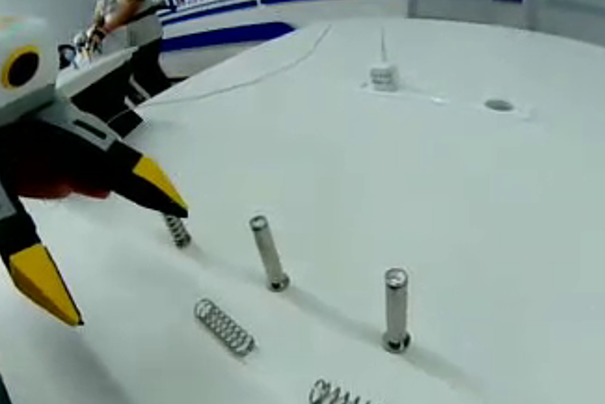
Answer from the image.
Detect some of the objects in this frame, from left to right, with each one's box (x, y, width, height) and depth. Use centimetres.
1. metal spring: [162, 214, 30, 34], 33.2 cm
2. metal spring: [194, 298, 61, 58], 26.6 cm
3. metal cylindrical pin: [249, 216, 41, 76], 25.8 cm
4. small white device: [369, 63, 29, 28], 50.6 cm
5. metal cylindrical pin: [383, 268, 28, 86], 22.0 cm

